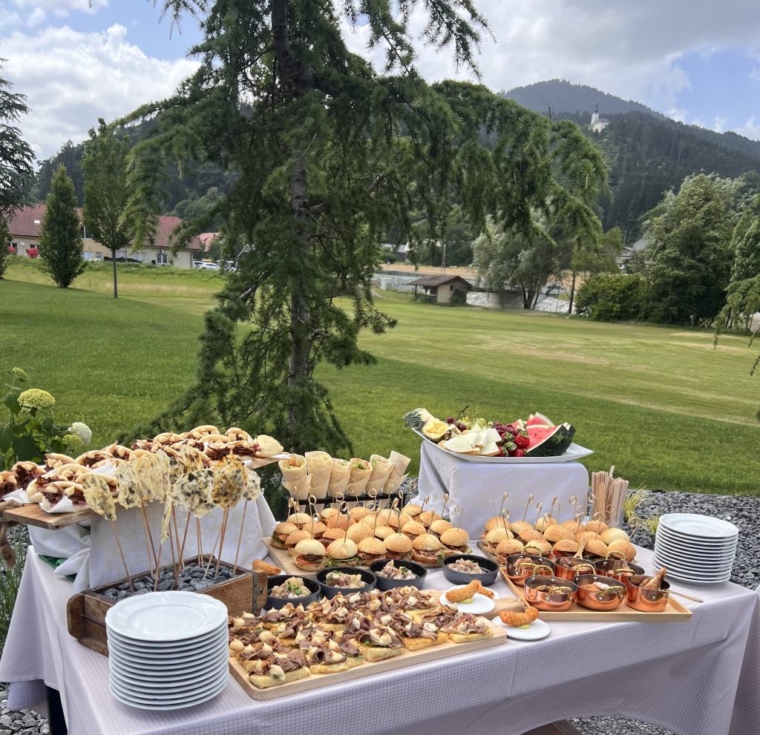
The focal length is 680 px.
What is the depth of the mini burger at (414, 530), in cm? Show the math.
Edge pixels: (402, 533), (421, 523)
Real size ~ 9.4 cm
Size in the image = sqrt((421 - 402)**2 + (533 - 523)**2) = 21 px
Depth = focal length * real size / size in the image = 680 * 9.4 / 21 = 304.4 cm
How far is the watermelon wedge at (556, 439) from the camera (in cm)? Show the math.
Edge pixels: (533, 456), (571, 423)
Real size ~ 27.9 cm
Size in the image = sqrt((571 - 533)**2 + (456 - 423)**2) = 50 px
Depth = focal length * real size / size in the image = 680 * 27.9 / 50 = 379.4 cm
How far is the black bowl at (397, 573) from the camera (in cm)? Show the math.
Edge pixels: (372, 572), (426, 569)
Real size ~ 21.8 cm
Size in the image = sqrt((426 - 372)**2 + (572 - 569)**2) = 54 px
Depth = focal length * real size / size in the image = 680 * 21.8 / 54 = 274.5 cm
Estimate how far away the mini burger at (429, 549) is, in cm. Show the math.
Edge pixels: (428, 533), (428, 564)
Real size ~ 13.7 cm
Size in the image = 564 - 533 = 31 px
Depth = focal length * real size / size in the image = 680 * 13.7 / 31 = 300.5 cm
